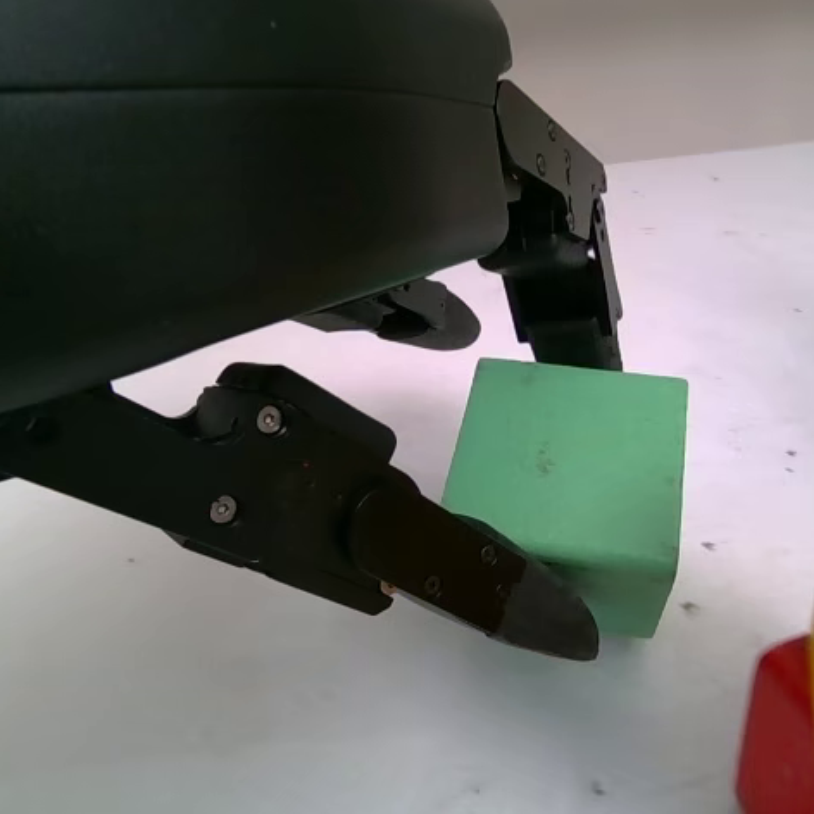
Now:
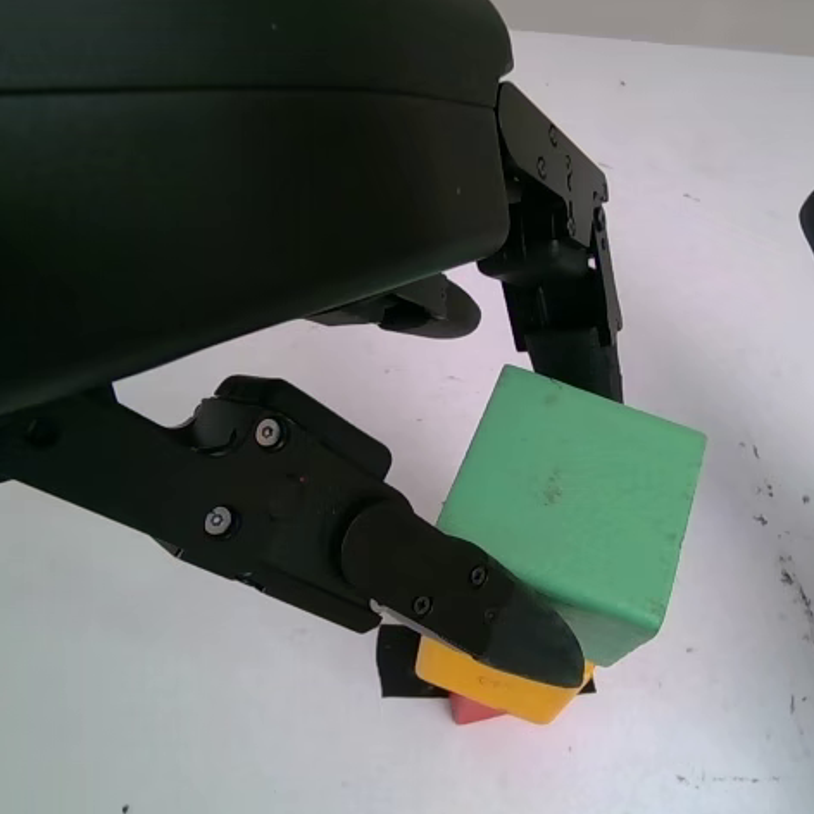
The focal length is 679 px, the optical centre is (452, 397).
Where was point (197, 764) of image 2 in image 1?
out of view
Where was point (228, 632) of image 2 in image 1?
out of view
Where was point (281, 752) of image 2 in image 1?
out of view
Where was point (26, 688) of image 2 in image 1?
out of view
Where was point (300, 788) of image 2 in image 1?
out of view
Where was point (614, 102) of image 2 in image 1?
[694, 172]
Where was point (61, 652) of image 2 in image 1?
out of view
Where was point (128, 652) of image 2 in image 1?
out of view
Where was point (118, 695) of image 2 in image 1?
out of view
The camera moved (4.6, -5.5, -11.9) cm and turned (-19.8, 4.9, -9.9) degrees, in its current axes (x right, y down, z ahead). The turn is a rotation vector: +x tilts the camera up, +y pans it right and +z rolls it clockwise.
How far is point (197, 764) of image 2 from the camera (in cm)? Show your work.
Same point in image 1: out of view, so can't triangulate
Estimated depth ≈ 25.6 cm
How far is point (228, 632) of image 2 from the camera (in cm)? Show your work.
Same point in image 1: out of view, so can't triangulate
Estimated depth ≈ 28.6 cm
